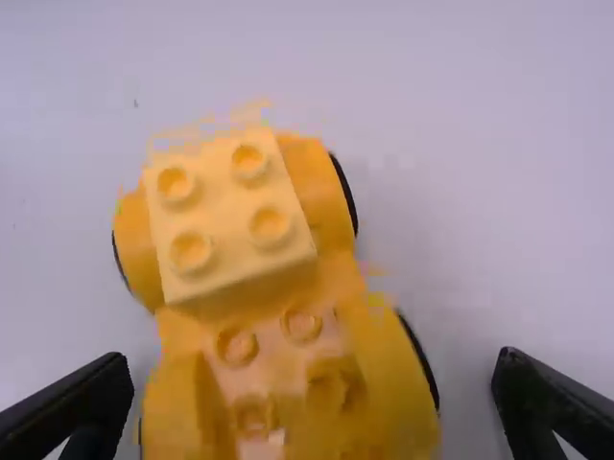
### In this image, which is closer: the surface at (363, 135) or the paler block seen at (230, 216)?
paler block seen at (230, 216)

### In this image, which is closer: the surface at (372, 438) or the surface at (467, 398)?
surface at (372, 438)

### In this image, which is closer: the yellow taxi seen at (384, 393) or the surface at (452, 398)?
yellow taxi seen at (384, 393)

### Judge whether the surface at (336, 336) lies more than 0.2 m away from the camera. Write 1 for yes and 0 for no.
0

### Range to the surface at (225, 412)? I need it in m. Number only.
0.078

